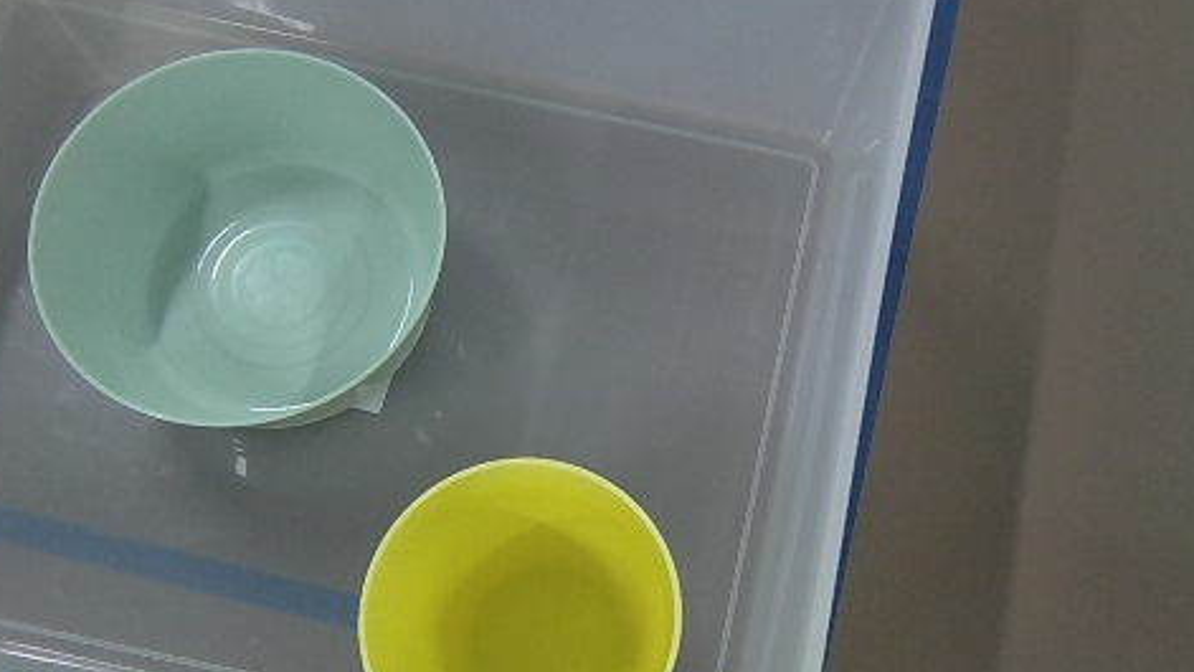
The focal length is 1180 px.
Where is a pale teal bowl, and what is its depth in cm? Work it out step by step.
Pixel: (239, 232)
Opposite edges: (237, 51), (237, 424)
Span in pixels = 424 - 51 = 373 px
True span: about 11.4 cm
Depth = focal length * true span / span in pixels = 1180 * 11.4 / 373 = 36.1 cm
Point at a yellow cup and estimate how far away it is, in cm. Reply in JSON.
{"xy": [520, 599], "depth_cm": 36.1}
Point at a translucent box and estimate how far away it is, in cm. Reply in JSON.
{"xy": [655, 82], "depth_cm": 39.6}
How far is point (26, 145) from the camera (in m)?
0.40
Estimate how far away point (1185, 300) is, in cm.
40.2
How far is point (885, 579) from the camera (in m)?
0.37
